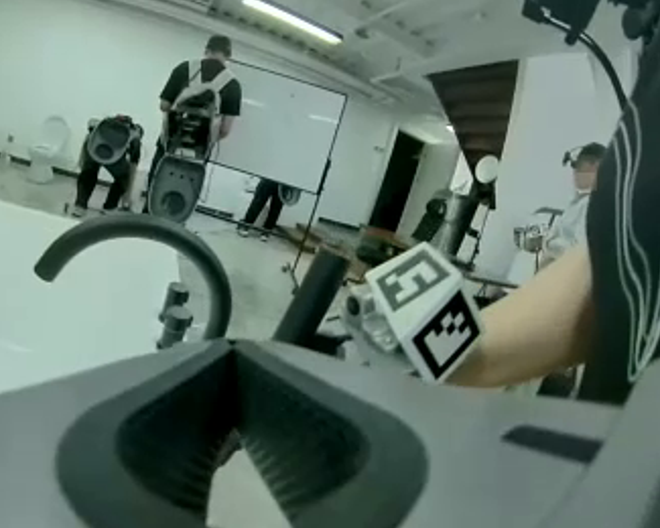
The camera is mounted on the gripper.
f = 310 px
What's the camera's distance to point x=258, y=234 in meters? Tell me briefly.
Point x=258, y=234 appears at a camera distance of 3.77m.
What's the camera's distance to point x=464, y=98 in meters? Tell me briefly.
Point x=464, y=98 appears at a camera distance of 3.54m.
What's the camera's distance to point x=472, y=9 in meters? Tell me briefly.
Point x=472, y=9 appears at a camera distance of 2.21m.
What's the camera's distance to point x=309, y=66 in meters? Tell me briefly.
Point x=309, y=66 appears at a camera distance of 3.60m.
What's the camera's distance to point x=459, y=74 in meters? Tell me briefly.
Point x=459, y=74 appears at a camera distance of 3.25m.
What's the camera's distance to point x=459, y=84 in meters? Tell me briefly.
Point x=459, y=84 appears at a camera distance of 3.39m.
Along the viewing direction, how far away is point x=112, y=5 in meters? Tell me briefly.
Point x=112, y=5 is at a depth of 2.23m.
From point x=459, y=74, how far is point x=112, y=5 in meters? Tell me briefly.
The actual distance between point x=459, y=74 and point x=112, y=5 is close to 4.40m.
